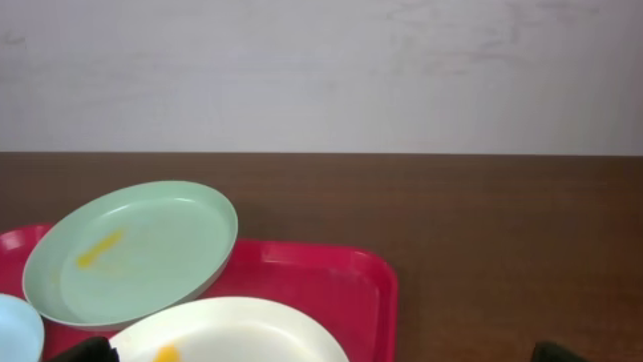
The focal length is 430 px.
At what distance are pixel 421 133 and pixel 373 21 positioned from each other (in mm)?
165

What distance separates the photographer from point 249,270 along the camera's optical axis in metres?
0.392

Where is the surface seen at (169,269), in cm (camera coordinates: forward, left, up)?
(39.1, 14.0, -8.1)

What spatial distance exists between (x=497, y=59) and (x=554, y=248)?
271 millimetres

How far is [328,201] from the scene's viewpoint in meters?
0.510

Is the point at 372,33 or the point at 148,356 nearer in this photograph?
the point at 148,356

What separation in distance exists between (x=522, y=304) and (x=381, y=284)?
0.372 ft

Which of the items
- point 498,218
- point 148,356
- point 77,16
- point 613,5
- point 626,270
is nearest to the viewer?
point 148,356

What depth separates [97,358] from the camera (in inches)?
3.41

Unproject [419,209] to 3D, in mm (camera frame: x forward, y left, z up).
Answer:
(485, -110, -33)

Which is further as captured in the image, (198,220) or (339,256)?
(198,220)

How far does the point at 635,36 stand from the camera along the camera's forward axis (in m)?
0.534

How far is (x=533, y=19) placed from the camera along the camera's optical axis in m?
0.539

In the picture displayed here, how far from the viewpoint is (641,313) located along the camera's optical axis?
0.328 meters

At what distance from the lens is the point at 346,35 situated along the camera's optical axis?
570 millimetres

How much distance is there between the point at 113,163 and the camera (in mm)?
644

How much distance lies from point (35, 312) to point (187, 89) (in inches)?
14.91

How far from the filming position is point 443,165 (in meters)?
0.586

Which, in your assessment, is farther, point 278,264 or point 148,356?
point 278,264

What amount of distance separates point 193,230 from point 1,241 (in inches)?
7.90

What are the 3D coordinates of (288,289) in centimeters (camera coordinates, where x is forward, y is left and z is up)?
(36.8, 2.8, -9.4)

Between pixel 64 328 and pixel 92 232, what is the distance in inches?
4.67

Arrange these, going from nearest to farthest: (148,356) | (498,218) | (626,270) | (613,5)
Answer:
(148,356) → (626,270) → (498,218) → (613,5)
